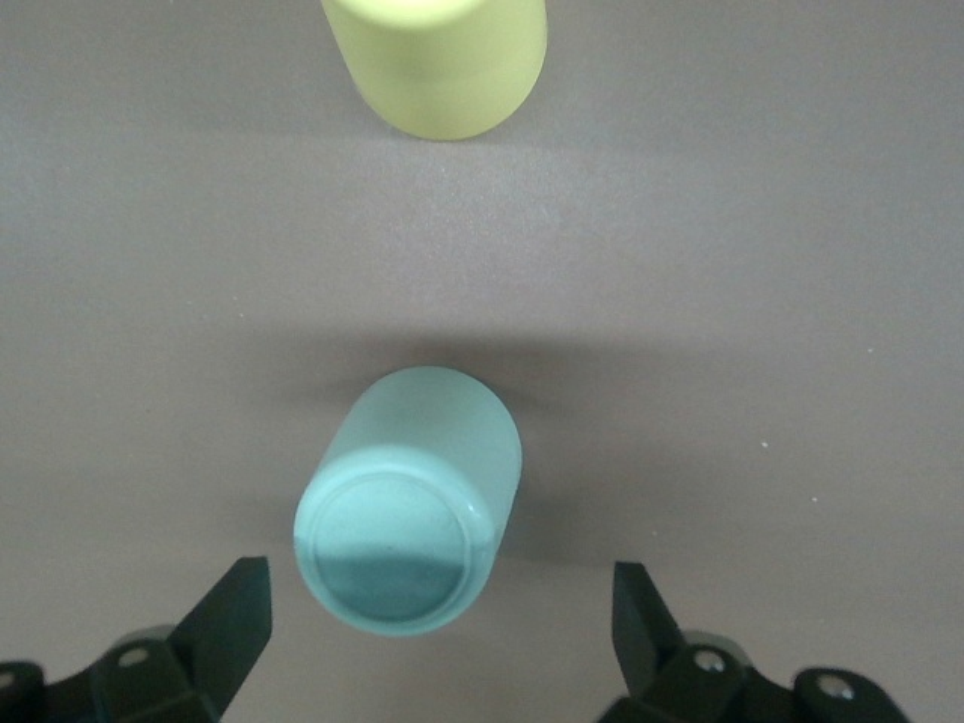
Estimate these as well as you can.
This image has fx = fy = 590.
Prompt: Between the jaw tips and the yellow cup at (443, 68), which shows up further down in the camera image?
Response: The jaw tips are further down in the camera image.

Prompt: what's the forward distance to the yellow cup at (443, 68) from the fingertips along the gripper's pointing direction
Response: Around 1.9 centimeters to go.

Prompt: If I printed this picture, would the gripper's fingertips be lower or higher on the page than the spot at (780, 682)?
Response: The gripper's fingertips are higher in the picture.

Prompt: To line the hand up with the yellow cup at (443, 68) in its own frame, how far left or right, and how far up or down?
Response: Shift 0.1 centimeters left and 14.3 centimeters up.

